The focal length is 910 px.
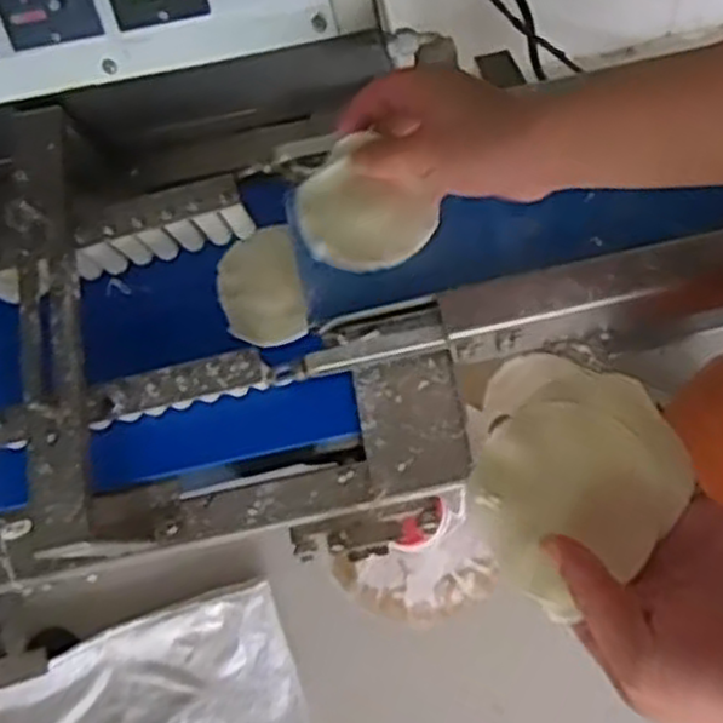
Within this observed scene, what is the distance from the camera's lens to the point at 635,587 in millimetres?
397

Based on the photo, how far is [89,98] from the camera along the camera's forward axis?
61.4cm

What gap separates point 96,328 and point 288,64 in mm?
240

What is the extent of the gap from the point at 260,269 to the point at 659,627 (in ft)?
1.307

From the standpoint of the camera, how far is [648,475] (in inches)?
16.19

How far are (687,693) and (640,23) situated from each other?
1.164 m

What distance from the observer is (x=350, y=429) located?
64.7 cm

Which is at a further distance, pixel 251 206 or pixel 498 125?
pixel 251 206

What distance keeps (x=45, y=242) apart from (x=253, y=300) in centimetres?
14.3

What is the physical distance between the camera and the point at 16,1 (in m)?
0.560

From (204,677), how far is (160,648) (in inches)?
3.02

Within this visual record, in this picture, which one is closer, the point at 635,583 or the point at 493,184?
the point at 635,583

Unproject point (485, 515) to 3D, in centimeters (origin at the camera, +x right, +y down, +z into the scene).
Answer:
(5.7, 6.9, 42.1)

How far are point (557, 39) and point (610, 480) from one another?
107.5cm

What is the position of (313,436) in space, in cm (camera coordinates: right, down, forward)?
(-3.2, 5.1, 65.4)

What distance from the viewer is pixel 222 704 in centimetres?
141.2

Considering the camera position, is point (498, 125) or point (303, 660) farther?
point (303, 660)

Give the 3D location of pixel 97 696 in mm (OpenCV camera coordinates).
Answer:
(-370, 473, 1433)

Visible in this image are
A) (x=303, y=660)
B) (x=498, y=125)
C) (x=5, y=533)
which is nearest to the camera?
(x=498, y=125)

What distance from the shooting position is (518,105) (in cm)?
46.1

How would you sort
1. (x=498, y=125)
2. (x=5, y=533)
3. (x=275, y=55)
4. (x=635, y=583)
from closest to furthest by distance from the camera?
(x=635, y=583), (x=498, y=125), (x=275, y=55), (x=5, y=533)

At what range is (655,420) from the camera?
0.415 m

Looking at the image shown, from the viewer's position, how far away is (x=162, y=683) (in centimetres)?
142.7
